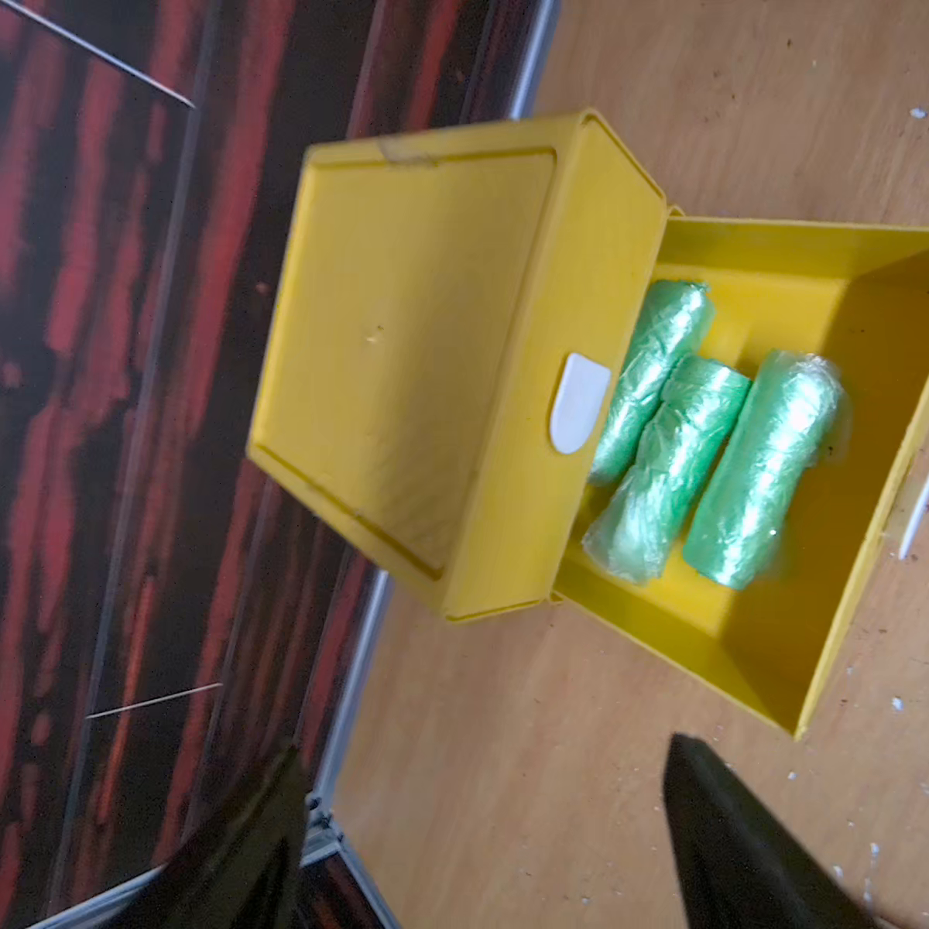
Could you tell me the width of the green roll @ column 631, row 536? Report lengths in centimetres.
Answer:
I'd estimate 3.4 centimetres.
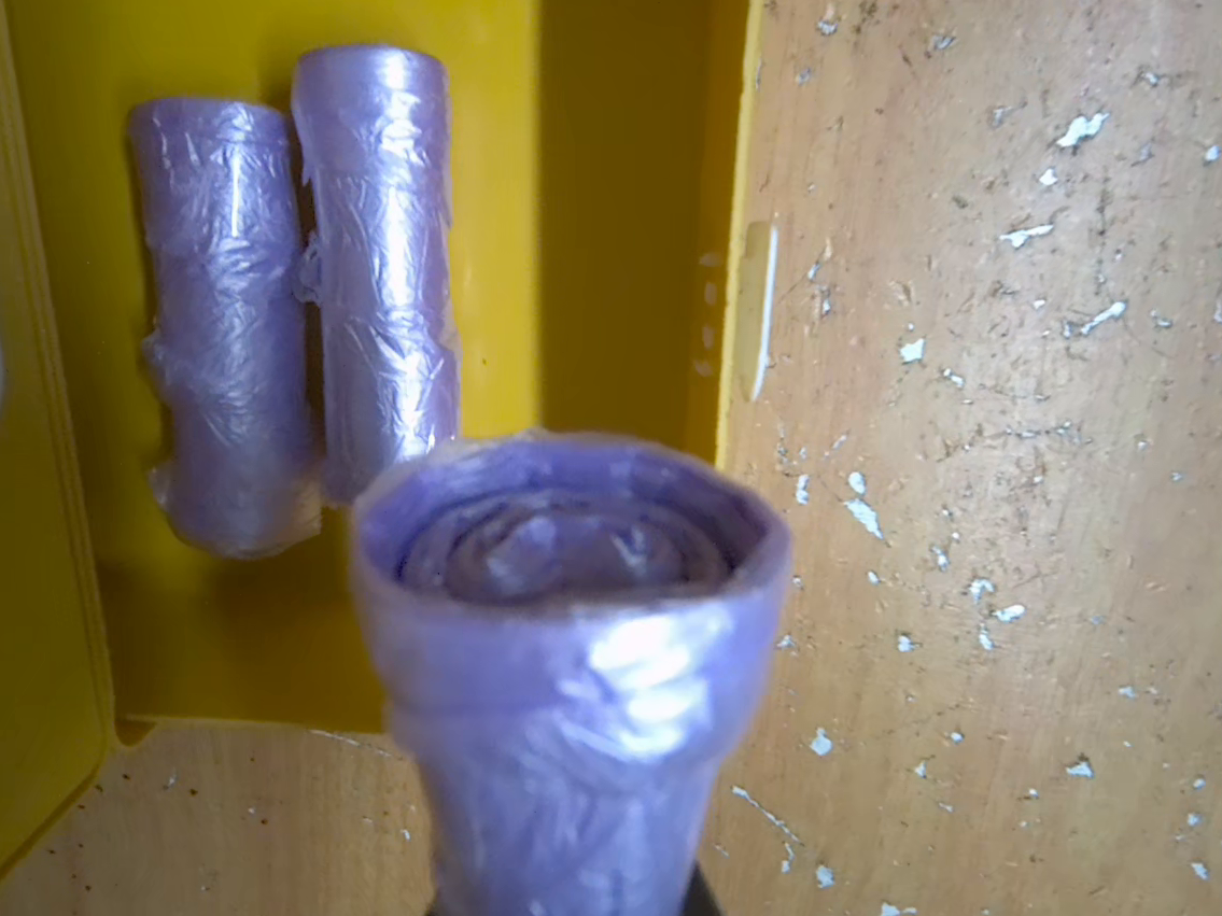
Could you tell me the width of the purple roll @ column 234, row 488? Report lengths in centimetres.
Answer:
I'd estimate 3.5 centimetres.
